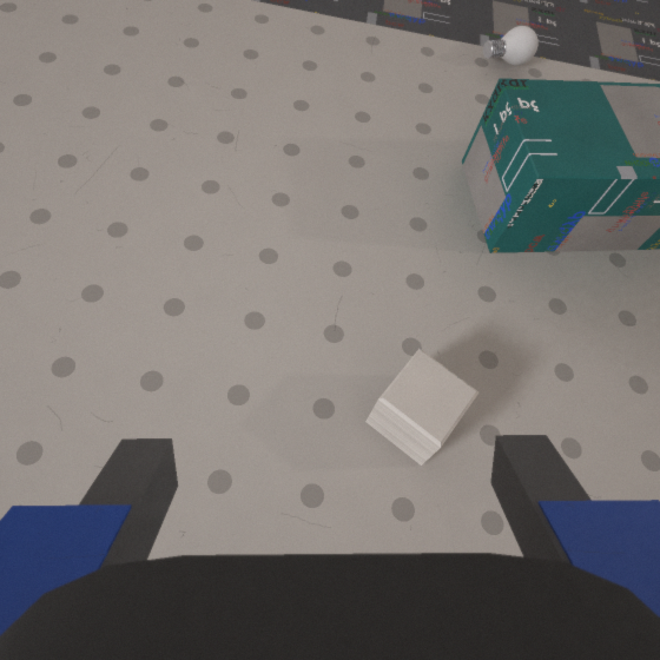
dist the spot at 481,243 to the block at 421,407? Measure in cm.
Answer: Approx. 13.3 centimeters.
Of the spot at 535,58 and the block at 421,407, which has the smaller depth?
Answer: The block at 421,407.
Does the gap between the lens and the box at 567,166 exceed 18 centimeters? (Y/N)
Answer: Y.
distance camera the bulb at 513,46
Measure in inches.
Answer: Approx. 15.3 inches.
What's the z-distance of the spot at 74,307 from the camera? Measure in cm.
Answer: Approx. 26.9 centimeters.
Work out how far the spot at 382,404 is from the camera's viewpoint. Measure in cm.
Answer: Approx. 23.4 centimeters.
